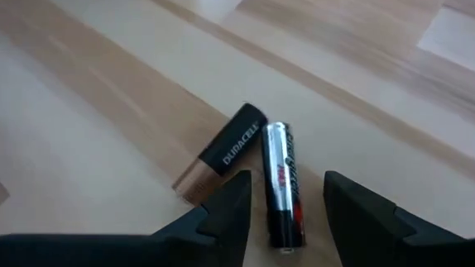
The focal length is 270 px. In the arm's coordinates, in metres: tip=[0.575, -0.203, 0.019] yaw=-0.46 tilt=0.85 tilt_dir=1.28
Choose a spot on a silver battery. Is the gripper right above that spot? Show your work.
Silver battery: at (280, 183)
Where the gripper would land: (287, 180)
Offset right in the picture ≈ -0.002 m
Offset up in the picture ≈ -0.003 m
Picture right, in the arm's axes = (cos(yaw), sin(yaw)) = (cos(-0.46), sin(-0.46)) = (0.896, -0.444)
Picture up, in the arm's axes = (-sin(yaw), cos(yaw)) = (0.444, 0.896)
Move = offset right × picture right + offset up × picture up = -0.002 × (0.896, -0.444) + (-0.003) × (0.444, 0.896) = (-0.003, -0.002) m
New position = tip + move = (0.575, -0.203) + (-0.003, -0.002) = (0.572, -0.205) m
Length of the move = √((-0.003)² + (-0.002)²) = 0.004 m
Lined up (within 0.02 m)? 0.004 < 0.02, so yes
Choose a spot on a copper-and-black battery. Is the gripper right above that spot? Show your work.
Copper-and-black battery: at (221, 154)
Where the gripper would land: (287, 180)
Offset right in the picture ≈ -0.025 m
Offset up in the picture ≈ 0.009 m
Picture right, in the arm's axes = (cos(yaw), sin(yaw)) = (cos(-0.46), sin(-0.46)) = (0.896, -0.444)
Picture up, in the arm's axes = (-sin(yaw), cos(yaw)) = (0.444, 0.896)
Move = offset right × picture right + offset up × picture up = -0.025 × (0.896, -0.444) + 0.009 × (0.444, 0.896) = (-0.018, 0.019) m
New position = tip + move = (0.575, -0.203) + (-0.018, 0.019) = (0.557, -0.184) m
Length of the move = √((-0.018)² + 0.019²) = 0.026 m
Lined up (within 0.02 m)? 0.026 ≥ 0.02, so no
